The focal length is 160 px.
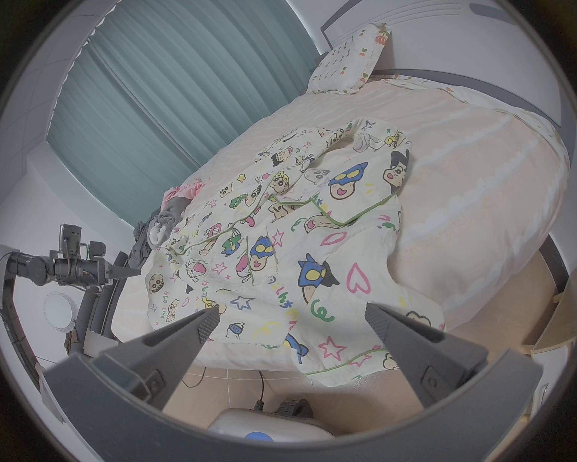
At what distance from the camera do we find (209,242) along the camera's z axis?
28.5cm

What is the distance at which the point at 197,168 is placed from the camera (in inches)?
57.07

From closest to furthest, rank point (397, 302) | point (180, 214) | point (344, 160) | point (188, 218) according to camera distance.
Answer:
point (397, 302)
point (344, 160)
point (188, 218)
point (180, 214)

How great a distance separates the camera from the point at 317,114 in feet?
1.465

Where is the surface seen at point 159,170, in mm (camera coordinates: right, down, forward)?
(-1457, -680, 1363)

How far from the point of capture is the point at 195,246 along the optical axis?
0.293 m

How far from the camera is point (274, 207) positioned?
21.7cm

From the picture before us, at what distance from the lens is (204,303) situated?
191 mm

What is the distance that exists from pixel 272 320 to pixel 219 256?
154 millimetres

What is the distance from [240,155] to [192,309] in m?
0.606

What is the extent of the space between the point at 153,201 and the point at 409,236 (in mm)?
2427

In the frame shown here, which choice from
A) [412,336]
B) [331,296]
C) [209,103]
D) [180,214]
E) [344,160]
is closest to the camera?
[412,336]

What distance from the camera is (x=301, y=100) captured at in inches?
31.97

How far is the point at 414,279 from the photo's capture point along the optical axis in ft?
0.315

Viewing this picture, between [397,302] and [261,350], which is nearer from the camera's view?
[397,302]

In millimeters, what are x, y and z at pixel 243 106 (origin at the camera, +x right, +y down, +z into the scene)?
(-416, -1126, 1155)

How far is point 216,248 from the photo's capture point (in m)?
0.262

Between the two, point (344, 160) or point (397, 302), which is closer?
point (397, 302)

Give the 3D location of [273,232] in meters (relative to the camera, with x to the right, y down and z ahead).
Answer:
(-0.019, 0.002, 0.198)

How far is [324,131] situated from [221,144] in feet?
4.732

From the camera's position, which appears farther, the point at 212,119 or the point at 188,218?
the point at 212,119

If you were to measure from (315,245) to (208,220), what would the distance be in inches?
12.55

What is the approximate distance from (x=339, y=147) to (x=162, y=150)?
186.6cm
